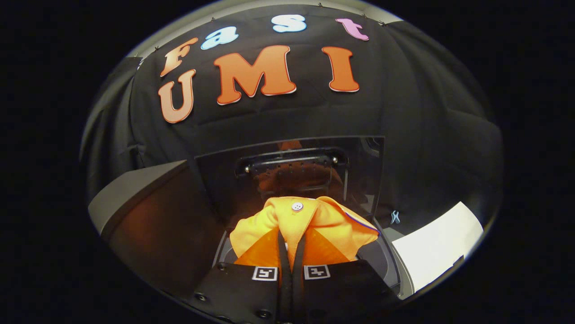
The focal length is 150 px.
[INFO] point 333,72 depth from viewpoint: 54.0 centimeters
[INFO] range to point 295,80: 55.7 centimeters
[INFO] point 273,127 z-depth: 62.9 centimeters
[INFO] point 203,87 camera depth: 53.1 centimeters
